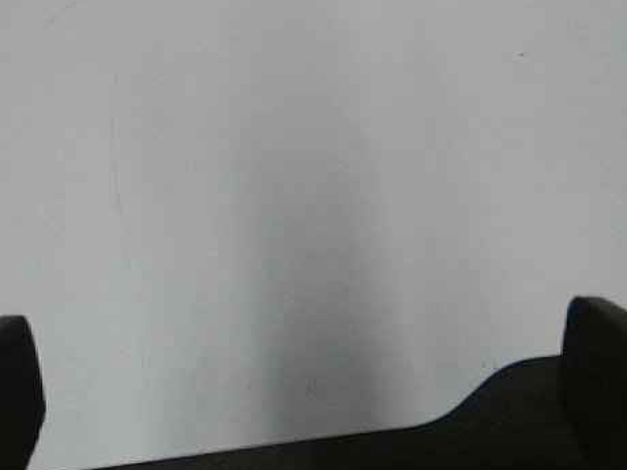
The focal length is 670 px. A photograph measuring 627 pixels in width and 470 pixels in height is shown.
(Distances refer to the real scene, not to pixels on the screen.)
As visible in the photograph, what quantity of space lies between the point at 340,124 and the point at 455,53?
0.244ft

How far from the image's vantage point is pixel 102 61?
0.339 m

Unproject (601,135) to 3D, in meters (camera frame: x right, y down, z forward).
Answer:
(0.149, -0.052, 0.350)

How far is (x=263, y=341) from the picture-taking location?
1.032 feet

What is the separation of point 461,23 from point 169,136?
6.53 inches

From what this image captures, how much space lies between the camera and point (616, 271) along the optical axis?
335 mm

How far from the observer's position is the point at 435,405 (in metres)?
0.315

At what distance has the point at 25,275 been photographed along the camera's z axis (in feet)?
1.026

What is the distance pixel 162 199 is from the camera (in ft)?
1.070

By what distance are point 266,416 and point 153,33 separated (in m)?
0.200

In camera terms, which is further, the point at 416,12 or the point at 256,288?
the point at 416,12

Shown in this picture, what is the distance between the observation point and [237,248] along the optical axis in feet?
1.061

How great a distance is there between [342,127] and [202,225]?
87mm

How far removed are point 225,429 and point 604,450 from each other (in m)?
0.218

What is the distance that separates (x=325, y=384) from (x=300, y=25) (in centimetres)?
18.5

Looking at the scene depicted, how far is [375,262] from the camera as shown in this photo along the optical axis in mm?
327

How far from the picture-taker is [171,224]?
0.324 meters

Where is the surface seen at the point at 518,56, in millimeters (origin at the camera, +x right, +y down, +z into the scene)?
(109, -95, 356)

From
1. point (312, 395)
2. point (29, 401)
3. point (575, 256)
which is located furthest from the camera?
point (575, 256)

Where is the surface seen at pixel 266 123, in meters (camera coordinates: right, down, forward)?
(-0.024, -0.057, 0.339)

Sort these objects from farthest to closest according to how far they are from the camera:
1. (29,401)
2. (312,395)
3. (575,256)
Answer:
(575,256) > (312,395) > (29,401)

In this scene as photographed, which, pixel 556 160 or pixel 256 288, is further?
pixel 556 160
